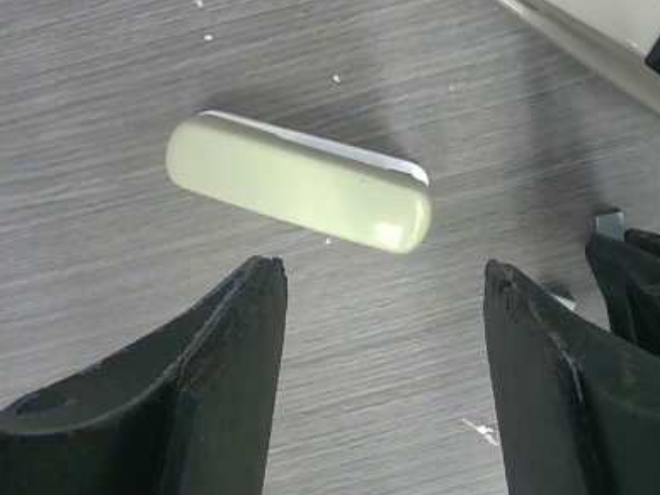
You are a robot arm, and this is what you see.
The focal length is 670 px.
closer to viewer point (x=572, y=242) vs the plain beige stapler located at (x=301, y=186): plain beige stapler located at (x=301, y=186)
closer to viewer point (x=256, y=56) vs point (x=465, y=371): point (x=256, y=56)
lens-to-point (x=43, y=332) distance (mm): 323
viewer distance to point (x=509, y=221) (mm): 300
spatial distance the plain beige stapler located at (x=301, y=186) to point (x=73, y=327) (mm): 141
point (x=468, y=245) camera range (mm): 304
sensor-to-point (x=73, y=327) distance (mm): 322
